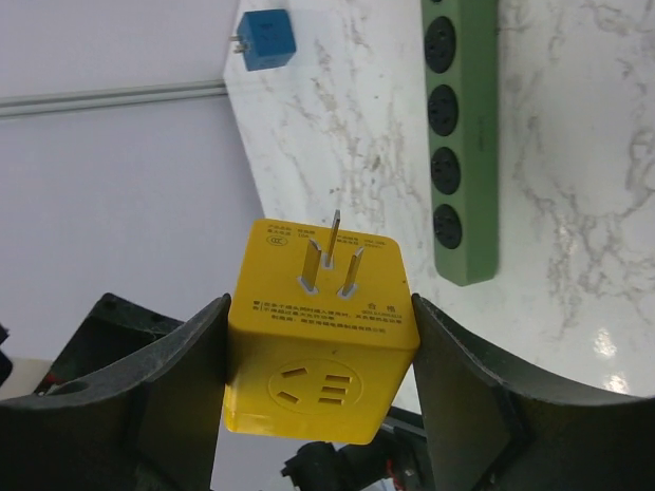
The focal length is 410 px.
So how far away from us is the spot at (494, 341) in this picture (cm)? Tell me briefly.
Roughly 36.0cm from the viewpoint.

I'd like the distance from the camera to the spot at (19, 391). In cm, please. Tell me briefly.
24.0cm, roughly.

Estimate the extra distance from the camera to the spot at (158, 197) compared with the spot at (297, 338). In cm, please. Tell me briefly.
It's 75.8cm deeper.

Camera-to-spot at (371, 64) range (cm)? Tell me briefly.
Somewhere near 42.2cm.

